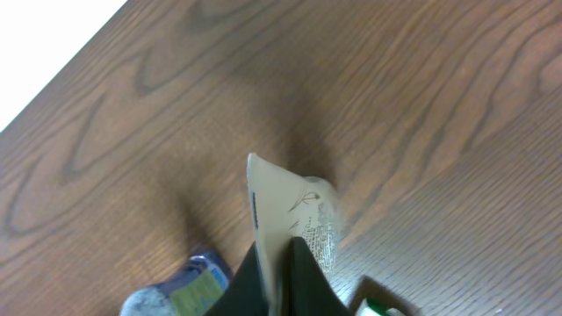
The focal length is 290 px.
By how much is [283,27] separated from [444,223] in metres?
0.234

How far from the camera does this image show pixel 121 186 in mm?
311

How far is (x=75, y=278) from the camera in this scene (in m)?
0.319

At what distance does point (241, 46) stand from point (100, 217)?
0.242 metres

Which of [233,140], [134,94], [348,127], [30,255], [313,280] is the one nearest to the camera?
[313,280]

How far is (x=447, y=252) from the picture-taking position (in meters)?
0.242

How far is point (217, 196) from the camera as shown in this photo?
0.943 ft

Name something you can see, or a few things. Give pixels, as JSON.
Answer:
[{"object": "tube", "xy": [294, 206]}]

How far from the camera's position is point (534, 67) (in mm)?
234

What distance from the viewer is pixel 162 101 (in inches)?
11.97

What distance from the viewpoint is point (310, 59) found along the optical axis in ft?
0.895

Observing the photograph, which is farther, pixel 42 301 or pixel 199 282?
pixel 42 301

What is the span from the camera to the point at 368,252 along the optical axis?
10.06 inches

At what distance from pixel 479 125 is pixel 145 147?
323 mm

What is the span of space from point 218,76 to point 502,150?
26.7cm

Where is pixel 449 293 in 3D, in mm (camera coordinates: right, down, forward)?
(146, 117, 241)

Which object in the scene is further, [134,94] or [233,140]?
[134,94]

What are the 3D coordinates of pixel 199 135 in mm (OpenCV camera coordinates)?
(-81, -22, 294)
